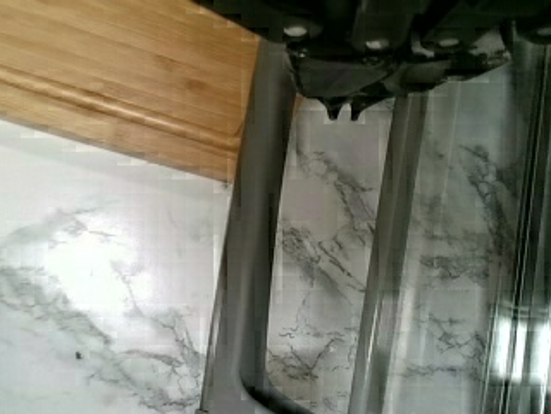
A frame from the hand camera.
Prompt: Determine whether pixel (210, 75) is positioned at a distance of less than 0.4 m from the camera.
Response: Yep.

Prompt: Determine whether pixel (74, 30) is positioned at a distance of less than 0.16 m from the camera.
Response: Nope.

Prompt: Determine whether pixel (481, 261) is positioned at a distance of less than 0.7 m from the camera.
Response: Yep.

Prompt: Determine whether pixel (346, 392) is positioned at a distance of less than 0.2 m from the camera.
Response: Nope.

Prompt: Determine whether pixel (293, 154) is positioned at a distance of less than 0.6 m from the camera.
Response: Yep.

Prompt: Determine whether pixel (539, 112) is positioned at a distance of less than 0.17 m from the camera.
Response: Nope.

